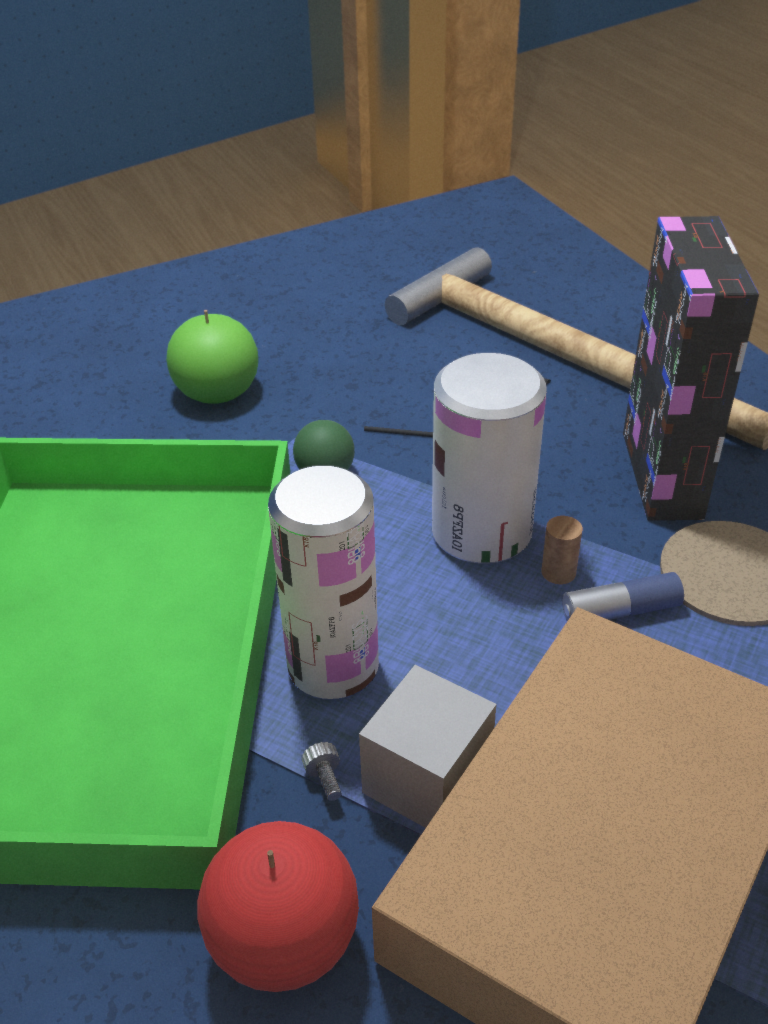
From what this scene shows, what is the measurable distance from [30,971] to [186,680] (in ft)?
0.574

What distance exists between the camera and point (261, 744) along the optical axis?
589 mm

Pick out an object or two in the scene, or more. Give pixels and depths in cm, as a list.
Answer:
- hammer (538, 330): 86.1 cm
- bolt (323, 767): 56.2 cm

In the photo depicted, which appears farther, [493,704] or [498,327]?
[498,327]

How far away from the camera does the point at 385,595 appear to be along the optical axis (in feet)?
2.202

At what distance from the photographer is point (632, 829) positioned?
1.603 feet

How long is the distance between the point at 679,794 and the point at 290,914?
188 millimetres

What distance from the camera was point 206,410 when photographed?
2.698 ft

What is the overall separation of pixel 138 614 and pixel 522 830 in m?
0.284

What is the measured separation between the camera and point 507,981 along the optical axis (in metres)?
0.438

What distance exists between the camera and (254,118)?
3.063 m

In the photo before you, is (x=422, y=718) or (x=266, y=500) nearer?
(x=422, y=718)

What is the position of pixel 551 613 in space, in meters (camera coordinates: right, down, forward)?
(0.102, 0.062, 0.657)

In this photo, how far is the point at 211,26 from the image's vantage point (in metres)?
2.840

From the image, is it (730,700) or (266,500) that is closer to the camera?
(730,700)

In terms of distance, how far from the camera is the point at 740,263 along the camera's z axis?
2.068ft

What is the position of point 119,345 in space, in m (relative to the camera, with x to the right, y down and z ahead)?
(-0.219, -0.138, 0.892)
